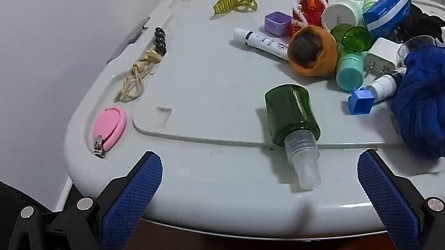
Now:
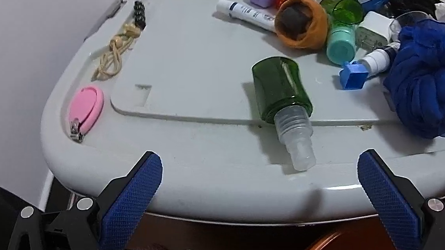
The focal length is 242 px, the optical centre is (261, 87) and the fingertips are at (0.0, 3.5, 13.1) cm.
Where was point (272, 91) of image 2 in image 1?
[283, 116]
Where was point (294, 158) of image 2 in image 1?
[301, 178]
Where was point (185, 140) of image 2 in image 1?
[202, 159]
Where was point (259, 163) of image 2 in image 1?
[269, 182]
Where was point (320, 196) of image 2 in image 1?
[325, 213]
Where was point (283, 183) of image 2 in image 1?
[290, 200]
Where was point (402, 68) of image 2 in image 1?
[406, 93]
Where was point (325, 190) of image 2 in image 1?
[330, 208]
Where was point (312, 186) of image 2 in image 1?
[317, 203]
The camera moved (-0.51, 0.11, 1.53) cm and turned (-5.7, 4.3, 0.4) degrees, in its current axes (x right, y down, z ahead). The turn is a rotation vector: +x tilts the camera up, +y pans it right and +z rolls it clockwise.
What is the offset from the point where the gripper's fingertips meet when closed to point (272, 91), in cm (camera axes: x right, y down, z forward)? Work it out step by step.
In image 1: (283, 116)
Lens distortion: small
Corrected for the turn = (283, 116) rotated by (5.7, -4.3, -0.4) degrees = (265, 92)
Shift in x = 265 - 272 = -7 px, too small to triangulate
Depth: about 16.4 cm
Right of the camera = (x - centre x) * depth / focal length = (272 - 261) * 16.4 / 242 = 0.7 cm
Down from the camera = (y - centre y) * depth / focal length = (91 - 87) * 16.4 / 242 = 0.3 cm
From the fingertips = (right, down, depth) - fingertips = (0.7, 0.3, 16.4) - (0.0, 3.5, 13.1) = (0.7, -3.2, 3.3) cm
Between the fingers? no
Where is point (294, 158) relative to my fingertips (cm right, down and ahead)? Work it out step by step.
In image 1: (301, 178)
Lens distortion: too large to triangulate
Depth: about 14.0 cm
Right of the camera = (x - centre x) * depth / focal length = (294 - 261) * 14.0 / 242 = 1.9 cm
Down from the camera = (y - centre y) * depth / focal length = (158 - 87) * 14.0 / 242 = 4.1 cm
From the fingertips = (right, down, depth) - fingertips = (1.9, 4.1, 14.0) - (0.0, 3.5, 13.1) = (1.9, 0.6, 0.9) cm
Between the fingers? maybe
